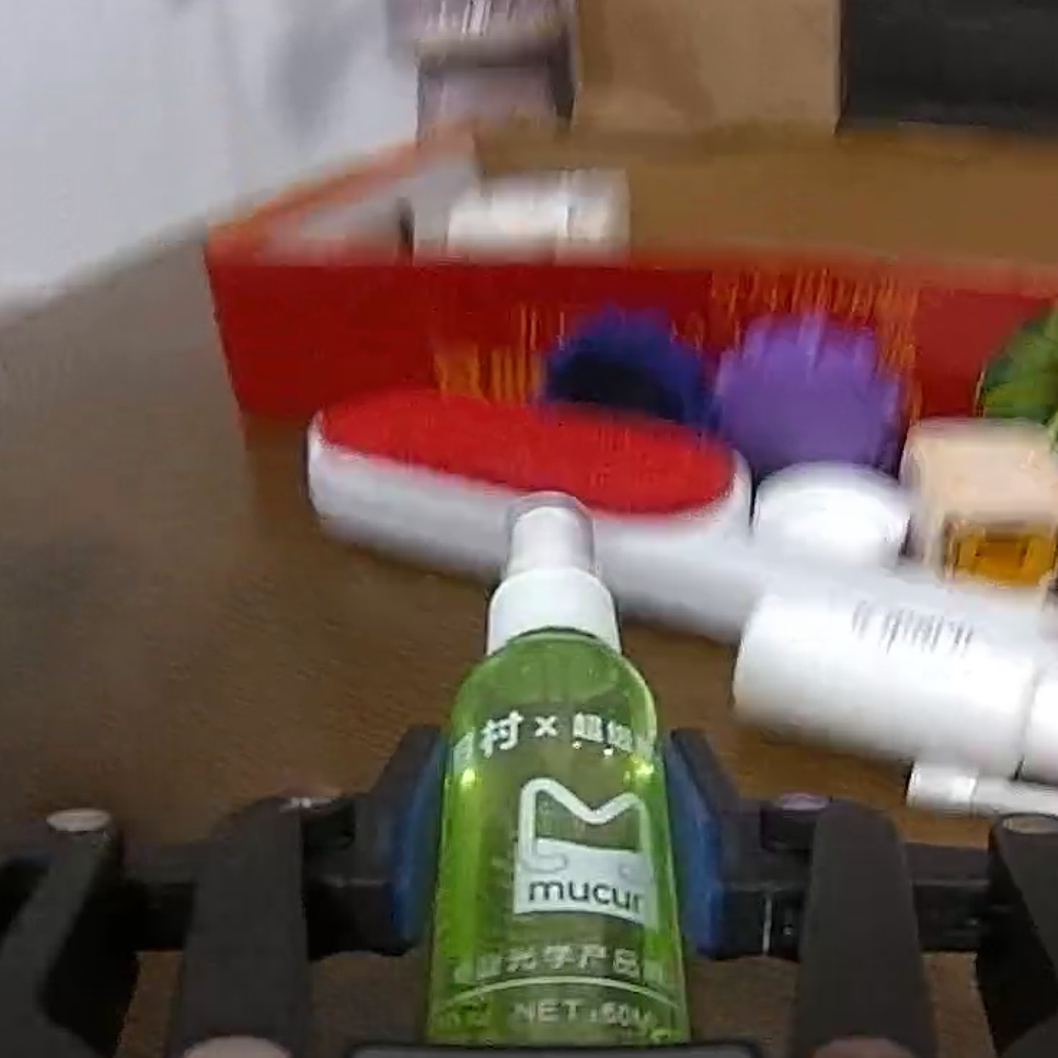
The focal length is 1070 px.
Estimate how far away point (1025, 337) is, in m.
0.27
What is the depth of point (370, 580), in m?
0.29
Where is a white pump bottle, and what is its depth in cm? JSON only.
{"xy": [927, 684], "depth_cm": 19.6}
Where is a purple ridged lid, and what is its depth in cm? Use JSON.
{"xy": [805, 389], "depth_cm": 27.8}
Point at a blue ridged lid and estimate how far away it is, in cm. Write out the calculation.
Location: (625, 353)
Opposite edges: (555, 349), (709, 378)
Size in the image = √((709 - 555)² + (378 - 349)²) = 157 px
Actual size ≈ 4.6 cm
Depth = focal length × actual size / size in the image = 1070 × 4.6 / 157 = 31.4 cm
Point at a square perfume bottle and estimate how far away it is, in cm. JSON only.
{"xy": [992, 518], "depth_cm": 23.9}
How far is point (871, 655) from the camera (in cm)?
20.4
